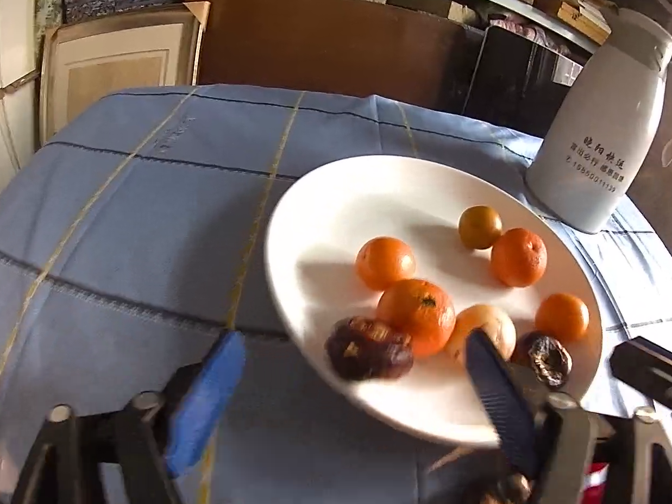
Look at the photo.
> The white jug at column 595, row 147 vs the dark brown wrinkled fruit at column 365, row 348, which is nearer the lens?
Of the dark brown wrinkled fruit at column 365, row 348 and the white jug at column 595, row 147, the one nearer the lens is the dark brown wrinkled fruit.
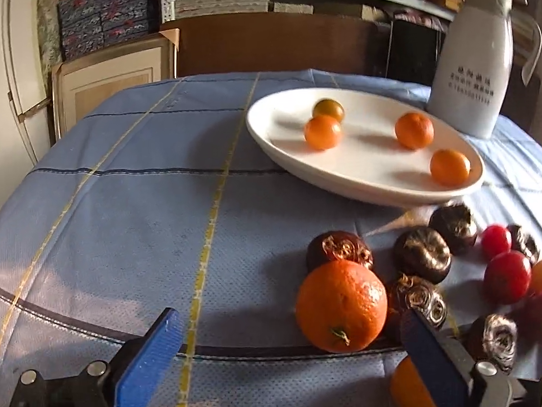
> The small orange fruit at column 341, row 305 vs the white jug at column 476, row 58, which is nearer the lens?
Of the white jug at column 476, row 58 and the small orange fruit at column 341, row 305, the one nearer the lens is the small orange fruit.
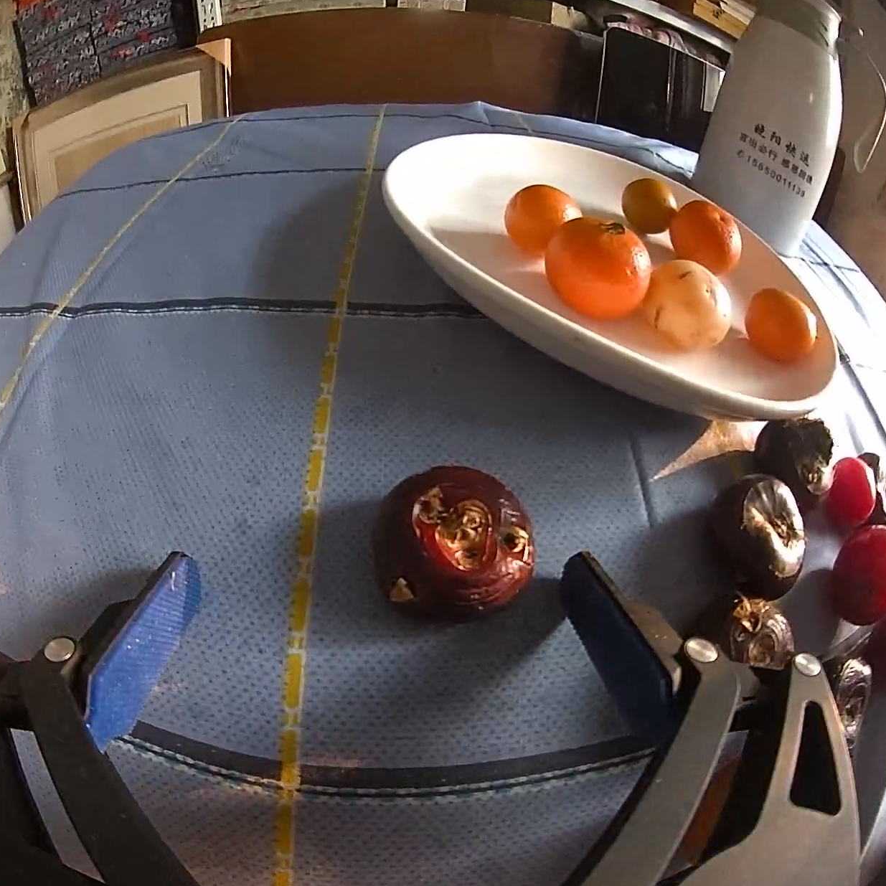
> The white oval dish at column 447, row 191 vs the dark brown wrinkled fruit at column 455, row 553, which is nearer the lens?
Of the dark brown wrinkled fruit at column 455, row 553 and the white oval dish at column 447, row 191, the one nearer the lens is the dark brown wrinkled fruit.
